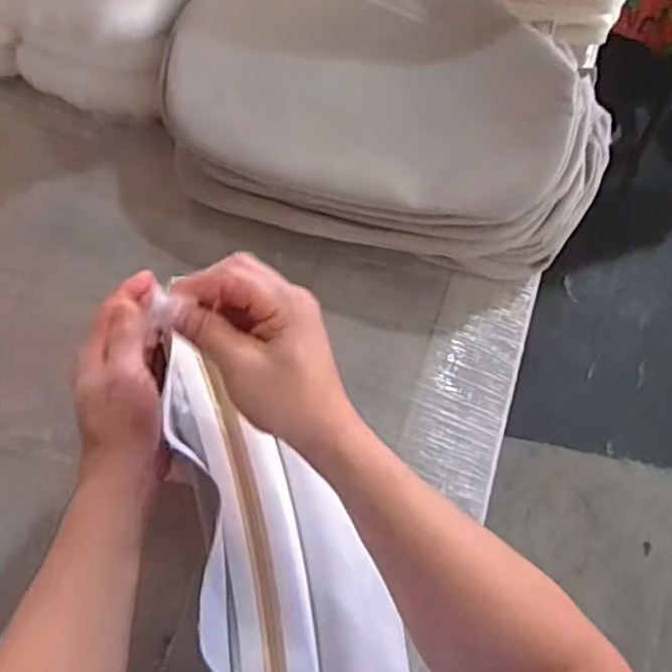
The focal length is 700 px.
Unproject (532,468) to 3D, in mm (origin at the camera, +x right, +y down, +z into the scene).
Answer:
(414, 281, 1450)

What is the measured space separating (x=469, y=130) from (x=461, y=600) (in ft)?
1.57

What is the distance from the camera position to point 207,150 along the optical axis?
31.98 inches

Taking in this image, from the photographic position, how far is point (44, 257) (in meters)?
0.90

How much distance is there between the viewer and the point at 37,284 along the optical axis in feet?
2.89

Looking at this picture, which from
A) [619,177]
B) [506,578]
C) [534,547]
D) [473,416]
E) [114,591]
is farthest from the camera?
[619,177]

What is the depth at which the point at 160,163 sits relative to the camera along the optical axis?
0.92 meters

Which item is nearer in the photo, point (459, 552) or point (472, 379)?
point (459, 552)

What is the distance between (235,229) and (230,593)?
1.577 feet

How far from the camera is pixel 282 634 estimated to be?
19.95 inches

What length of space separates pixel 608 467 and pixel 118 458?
1195 millimetres

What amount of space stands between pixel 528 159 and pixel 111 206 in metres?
0.52

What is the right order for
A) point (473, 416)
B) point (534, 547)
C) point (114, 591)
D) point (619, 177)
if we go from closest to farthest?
point (114, 591) → point (473, 416) → point (534, 547) → point (619, 177)

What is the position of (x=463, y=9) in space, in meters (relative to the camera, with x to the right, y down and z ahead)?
(0.159, -0.401, 0.881)

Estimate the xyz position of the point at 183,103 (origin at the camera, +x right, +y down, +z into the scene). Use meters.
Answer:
(-0.169, -0.258, 0.811)

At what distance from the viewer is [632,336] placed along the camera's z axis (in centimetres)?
153.4

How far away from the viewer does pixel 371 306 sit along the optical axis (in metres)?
0.81

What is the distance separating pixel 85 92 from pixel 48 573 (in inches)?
25.32

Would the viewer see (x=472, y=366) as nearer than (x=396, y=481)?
No

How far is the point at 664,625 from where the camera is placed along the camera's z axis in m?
1.34

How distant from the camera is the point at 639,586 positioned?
1356 millimetres

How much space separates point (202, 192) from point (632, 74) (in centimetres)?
112.5

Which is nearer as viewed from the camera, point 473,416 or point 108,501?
point 108,501
